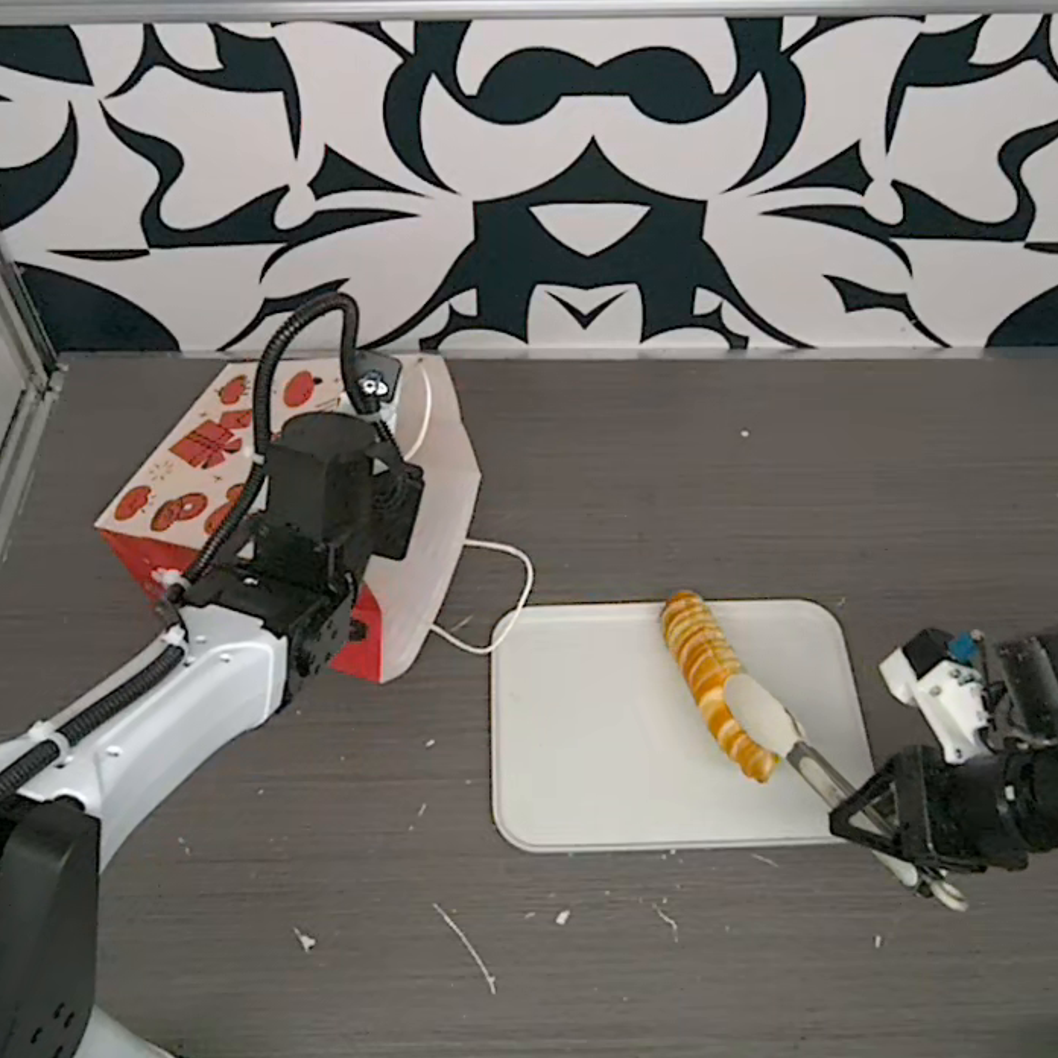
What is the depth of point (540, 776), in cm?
92.0
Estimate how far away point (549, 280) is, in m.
1.20
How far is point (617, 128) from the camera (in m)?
1.07
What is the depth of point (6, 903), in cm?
44.0
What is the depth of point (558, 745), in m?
0.94
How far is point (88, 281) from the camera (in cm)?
121.4
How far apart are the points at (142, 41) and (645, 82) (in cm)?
44.3
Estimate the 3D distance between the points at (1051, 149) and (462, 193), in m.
0.56
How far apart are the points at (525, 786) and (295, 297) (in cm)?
56.6
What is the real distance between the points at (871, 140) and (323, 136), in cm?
51.7
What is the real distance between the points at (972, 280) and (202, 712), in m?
0.94
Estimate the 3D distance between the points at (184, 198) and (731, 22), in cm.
54.0
